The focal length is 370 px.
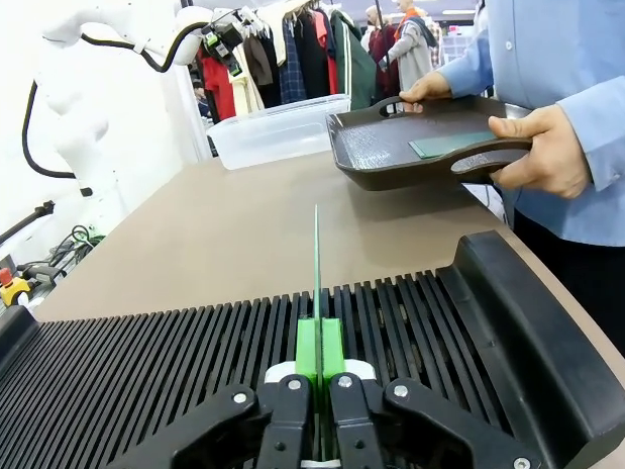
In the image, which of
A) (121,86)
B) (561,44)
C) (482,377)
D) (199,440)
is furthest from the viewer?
(121,86)

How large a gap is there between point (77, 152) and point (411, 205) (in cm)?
86.9

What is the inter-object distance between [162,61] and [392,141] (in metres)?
0.726

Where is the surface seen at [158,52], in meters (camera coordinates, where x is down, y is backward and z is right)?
(-0.506, -0.864, -0.428)

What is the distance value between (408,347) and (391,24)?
356.3 cm

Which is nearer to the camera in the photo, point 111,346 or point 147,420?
point 147,420

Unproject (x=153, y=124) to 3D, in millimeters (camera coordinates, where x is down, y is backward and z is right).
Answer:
(-614, -1852, -886)

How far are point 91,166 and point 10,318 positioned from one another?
2.327 ft

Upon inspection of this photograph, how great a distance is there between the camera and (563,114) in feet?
0.863

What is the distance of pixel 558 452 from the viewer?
11.6 cm

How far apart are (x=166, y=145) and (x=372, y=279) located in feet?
6.232

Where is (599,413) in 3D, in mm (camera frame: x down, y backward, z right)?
(75, -106, 121)

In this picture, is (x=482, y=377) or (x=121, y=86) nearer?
(x=482, y=377)

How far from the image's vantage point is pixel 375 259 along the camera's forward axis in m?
0.332

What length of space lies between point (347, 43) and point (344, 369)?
189.1cm

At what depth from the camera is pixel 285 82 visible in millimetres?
1801

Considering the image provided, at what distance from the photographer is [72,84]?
2.564 feet

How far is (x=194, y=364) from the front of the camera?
0.230m

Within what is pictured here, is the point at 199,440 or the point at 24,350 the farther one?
the point at 24,350

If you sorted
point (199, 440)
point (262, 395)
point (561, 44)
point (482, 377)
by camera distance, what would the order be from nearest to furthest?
point (199, 440) < point (262, 395) < point (482, 377) < point (561, 44)

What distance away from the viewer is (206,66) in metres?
1.908

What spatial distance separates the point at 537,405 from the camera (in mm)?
143

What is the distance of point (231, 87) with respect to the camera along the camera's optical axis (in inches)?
75.71
